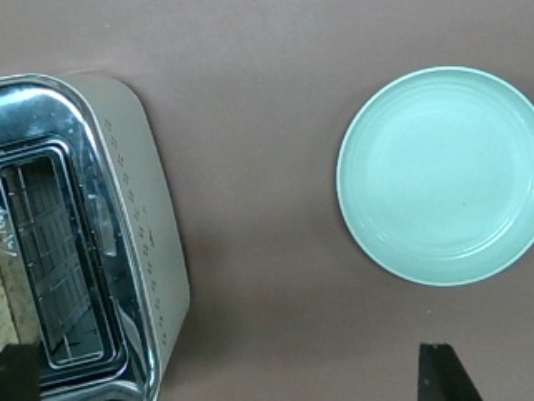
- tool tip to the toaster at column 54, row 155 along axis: 26 cm
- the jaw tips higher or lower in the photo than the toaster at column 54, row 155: Lower
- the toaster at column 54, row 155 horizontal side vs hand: Left
